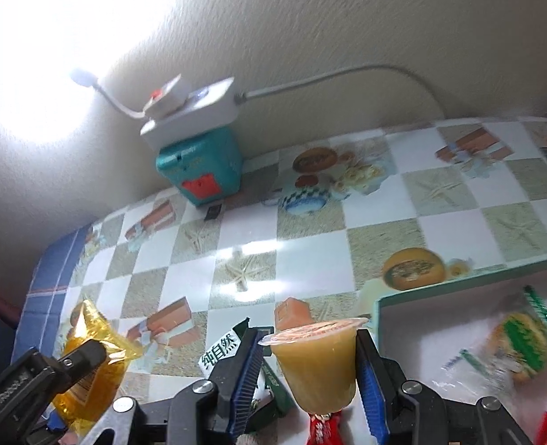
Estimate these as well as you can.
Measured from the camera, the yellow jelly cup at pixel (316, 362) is 9.4cm away.
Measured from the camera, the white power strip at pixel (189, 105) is 25.0cm away.
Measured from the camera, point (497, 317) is 14.1cm away.
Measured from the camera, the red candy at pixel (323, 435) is 13.1cm away.
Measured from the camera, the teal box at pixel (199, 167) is 28.9cm away.
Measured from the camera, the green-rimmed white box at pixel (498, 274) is 13.9cm away.
